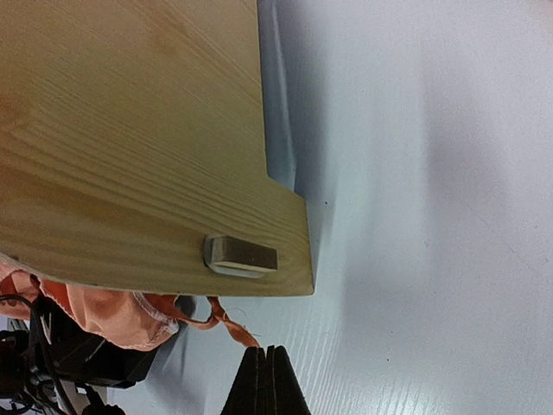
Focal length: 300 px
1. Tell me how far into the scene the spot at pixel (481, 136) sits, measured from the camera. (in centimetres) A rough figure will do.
14 centimetres
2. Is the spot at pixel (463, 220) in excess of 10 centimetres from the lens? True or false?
True
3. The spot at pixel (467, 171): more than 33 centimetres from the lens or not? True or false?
False
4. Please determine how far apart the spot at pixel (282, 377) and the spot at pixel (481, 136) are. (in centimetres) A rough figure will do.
16 centimetres
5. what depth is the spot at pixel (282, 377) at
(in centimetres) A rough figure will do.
7 centimetres
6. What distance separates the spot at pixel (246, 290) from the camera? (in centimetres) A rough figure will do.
12 centimetres
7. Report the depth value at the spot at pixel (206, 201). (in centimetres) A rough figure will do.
11 centimetres
